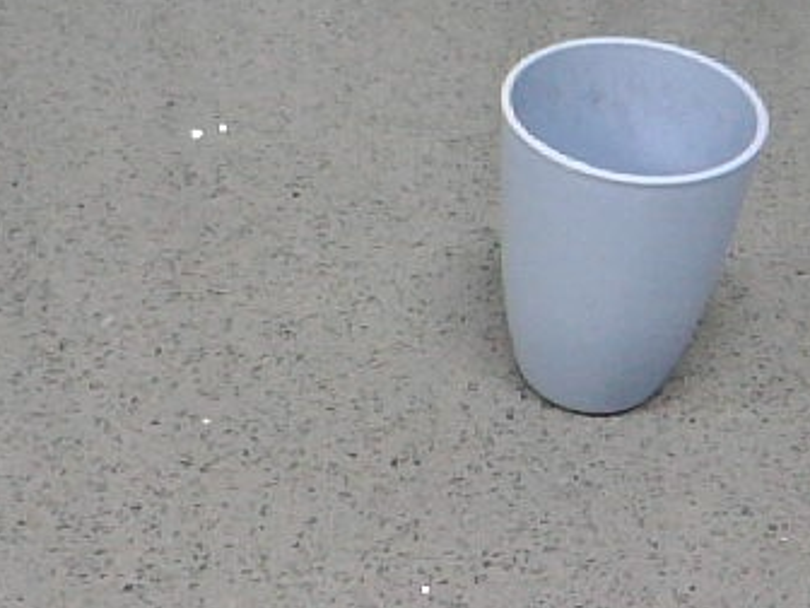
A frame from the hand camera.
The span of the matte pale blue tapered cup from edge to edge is 7 centimeters.
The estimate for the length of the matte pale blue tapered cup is 12 centimeters.
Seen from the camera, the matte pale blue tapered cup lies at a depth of 39 centimeters.
